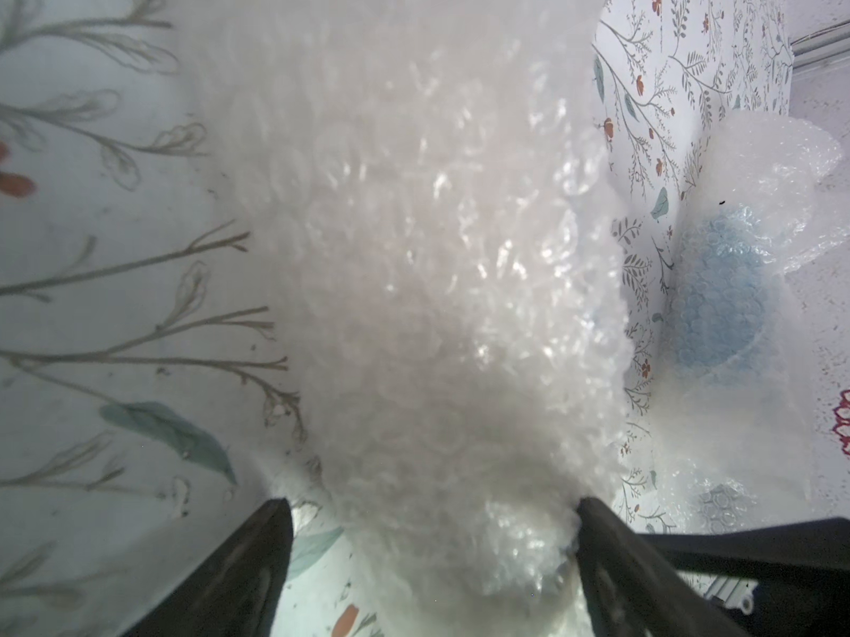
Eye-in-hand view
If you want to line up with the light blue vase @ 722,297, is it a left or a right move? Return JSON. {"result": "right"}
